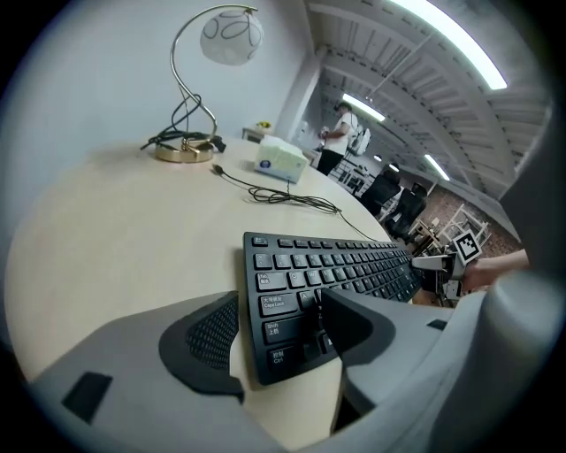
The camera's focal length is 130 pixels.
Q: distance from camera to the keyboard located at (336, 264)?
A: Maybe 12.5 centimetres.
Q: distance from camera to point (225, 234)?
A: Maybe 15.9 centimetres.
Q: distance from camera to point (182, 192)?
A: Maybe 18.3 centimetres.
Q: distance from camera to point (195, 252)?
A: Maybe 12.4 centimetres.
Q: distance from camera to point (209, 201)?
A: Maybe 19.2 centimetres.
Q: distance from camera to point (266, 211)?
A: Maybe 22.9 centimetres.
